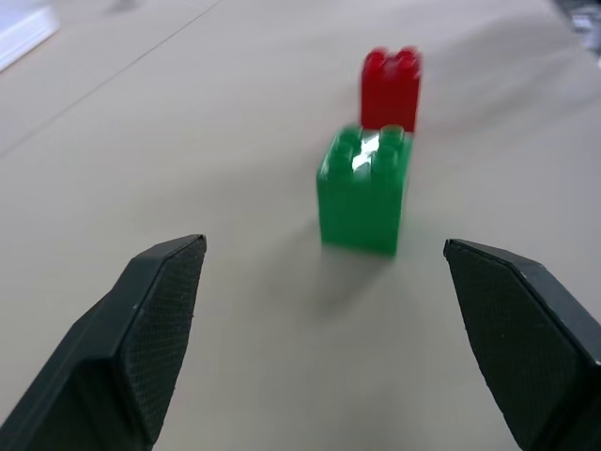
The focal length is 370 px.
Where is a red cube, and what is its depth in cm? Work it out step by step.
Position in the image: (391, 77)
Opposite edges: (362, 85), (419, 90)
Apparent size = √((419 - 362)² + (90 - 85)²) = 57 px
Actual size ≈ 3.1 cm
Distance = focal length · actual size / apparent size = 370 · 3.1 / 57 = 20.1 cm
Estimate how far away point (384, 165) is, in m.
0.14
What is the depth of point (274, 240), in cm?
16.3
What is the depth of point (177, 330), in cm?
7.9
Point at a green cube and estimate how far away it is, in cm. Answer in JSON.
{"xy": [362, 174], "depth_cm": 13.9}
